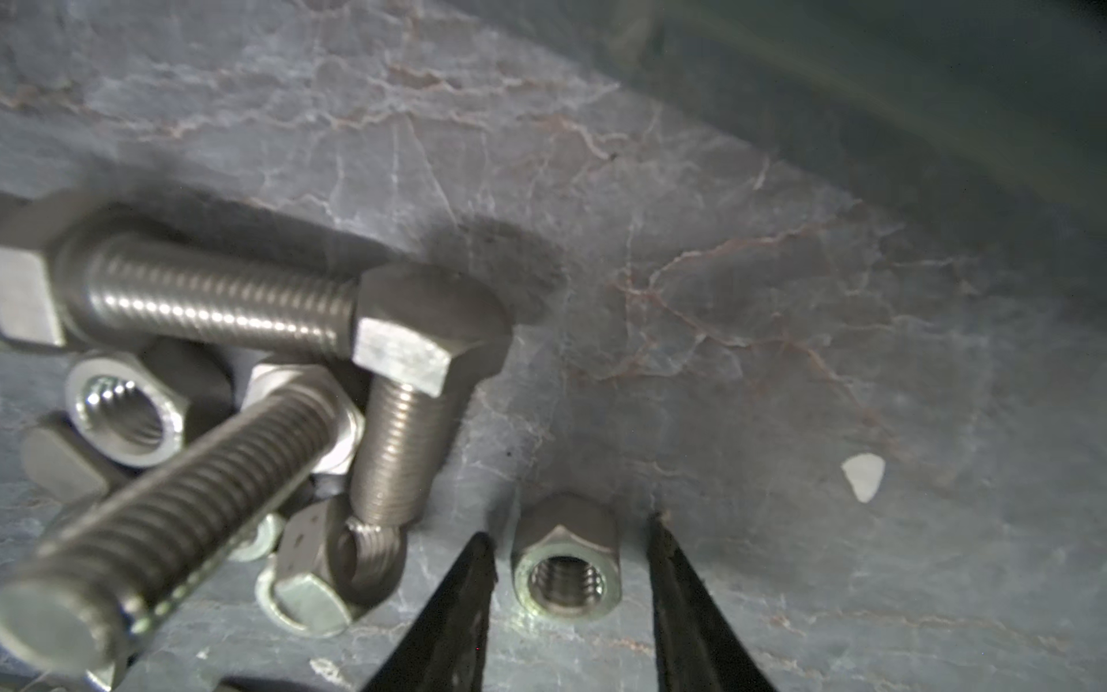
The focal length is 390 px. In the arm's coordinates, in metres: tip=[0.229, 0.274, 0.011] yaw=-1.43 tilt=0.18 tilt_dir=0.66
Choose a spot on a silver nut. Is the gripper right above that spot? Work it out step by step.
Silver nut: pixel (567, 580)
Where the gripper would land: (564, 547)
Offset right in the image ~ 0.001 m
Offset up in the image ~ -0.007 m
Image right, in the arm's axes = (cos(yaw), sin(yaw)) = (cos(-1.43), sin(-1.43)) = (0.140, -0.990)
Image up, in the arm's axes = (-sin(yaw), cos(yaw)) = (0.990, 0.140)
Move = offset right * image right + offset up * image up = 0.001 * (0.140, -0.990) + (-0.007) * (0.990, 0.140) = (-0.007, -0.002) m
Goal = tip + move = (0.229, 0.274) + (-0.007, -0.002) = (0.222, 0.272) m
Distance to move = sqrt((-0.007)**2 + (-0.002)**2) = 0.007 m
Lined up (within 0.02 m)? 0.007 < 0.02, so yes
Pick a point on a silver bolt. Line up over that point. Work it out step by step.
Silver bolt: pixel (109, 575)
Where the gripper would land: (564, 547)
Offset right in the image ~ -0.050 m
Offset up in the image ~ 0.036 m (measured parallel to the ground, though from here the point appears below the landing spot)
Image right, in the arm's axes = (cos(yaw), sin(yaw)) = (cos(-1.43), sin(-1.43)) = (0.140, -0.990)
Image up, in the arm's axes = (-sin(yaw), cos(yaw)) = (0.990, 0.140)
Move = offset right * image right + offset up * image up = -0.050 * (0.140, -0.990) + 0.036 * (0.990, 0.140) = (0.029, 0.055) m
Goal = tip + move = (0.229, 0.274) + (0.029, 0.055) = (0.258, 0.329) m
Distance to move = sqrt(0.029**2 + 0.055**2) = 0.062 m
Lined up before the move (within 0.02 m)? 0.062 >= 0.02, so no
